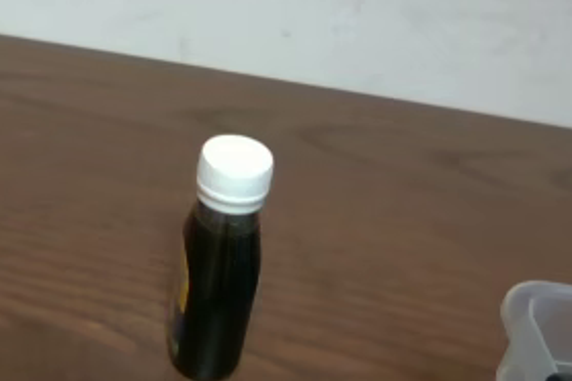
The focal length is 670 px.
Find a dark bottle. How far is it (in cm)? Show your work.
Pixel: (218, 289)
Edge pixels: (183, 253), (258, 264)
Size in the image = sqrt((258 - 183)^2 + (264 - 253)^2) = 76 px
True size ≈ 3.2 cm
Distance from the camera = focal length * true size / size in the image = 670 * 3.2 / 76 = 28.2 cm
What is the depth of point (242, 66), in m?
0.618
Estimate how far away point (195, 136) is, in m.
0.509
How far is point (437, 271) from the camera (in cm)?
40.5
